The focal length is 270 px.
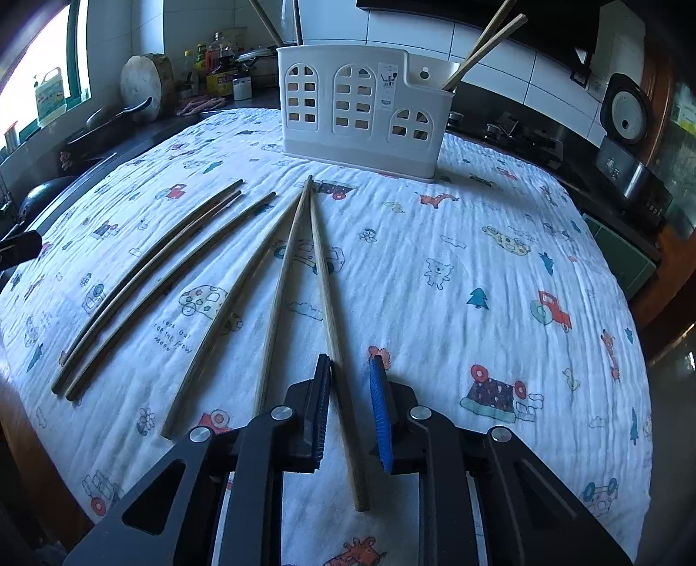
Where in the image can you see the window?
(45, 52)

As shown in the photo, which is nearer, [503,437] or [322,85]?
[503,437]

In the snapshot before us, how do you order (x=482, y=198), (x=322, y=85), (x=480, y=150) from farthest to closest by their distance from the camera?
(x=480, y=150)
(x=482, y=198)
(x=322, y=85)

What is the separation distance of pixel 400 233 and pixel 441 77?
0.206 m

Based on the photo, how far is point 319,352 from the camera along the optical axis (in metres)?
0.135

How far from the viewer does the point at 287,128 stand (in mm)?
271

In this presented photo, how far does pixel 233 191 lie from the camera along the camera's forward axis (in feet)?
0.769

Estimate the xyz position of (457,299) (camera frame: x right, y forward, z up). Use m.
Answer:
(0.071, 0.163, -0.002)

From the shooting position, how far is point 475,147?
15.50 inches

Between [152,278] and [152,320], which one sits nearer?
[152,320]

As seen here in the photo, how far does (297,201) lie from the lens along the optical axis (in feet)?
0.710

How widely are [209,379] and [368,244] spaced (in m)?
0.137

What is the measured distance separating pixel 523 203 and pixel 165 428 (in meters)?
0.403

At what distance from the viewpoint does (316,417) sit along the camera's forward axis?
0.076 meters

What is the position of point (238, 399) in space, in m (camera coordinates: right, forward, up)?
(-0.053, 0.115, -0.050)

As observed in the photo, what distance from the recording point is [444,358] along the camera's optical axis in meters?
0.137

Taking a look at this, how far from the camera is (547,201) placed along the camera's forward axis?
0.297 meters

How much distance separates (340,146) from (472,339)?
24.1 cm
